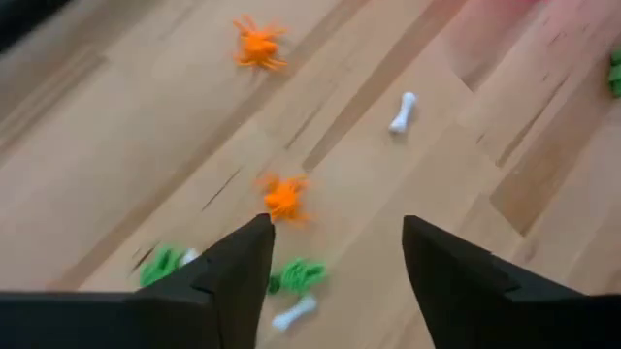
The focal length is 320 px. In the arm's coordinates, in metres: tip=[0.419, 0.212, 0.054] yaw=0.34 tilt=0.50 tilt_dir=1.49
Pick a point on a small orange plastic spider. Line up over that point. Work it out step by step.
Small orange plastic spider: at (284, 198)
Going straight down, the gripper lands at: (307, 224)
Error right in the picture ~ -0.013 m
Error up in the picture ~ 0.014 m
Picture right, in the arm's axes = (cos(yaw), sin(yaw)) = (cos(0.34), sin(0.34)) = (0.943, 0.333)
Picture up, in the arm's axes = (-sin(yaw), cos(yaw)) = (-0.333, 0.943)
Move = error right * picture right + error up * picture up = -0.013 * (0.943, 0.333) + 0.014 * (-0.333, 0.943) = (-0.017, 0.009) m
Goal = tip + move = (0.419, 0.212) + (-0.017, 0.009) = (0.402, 0.221) m
Distance to move = sqrt((-0.017)**2 + 0.009**2) = 0.019 m
Lined up before moving (within 0.02 m)? 0.019 < 0.02, so yes
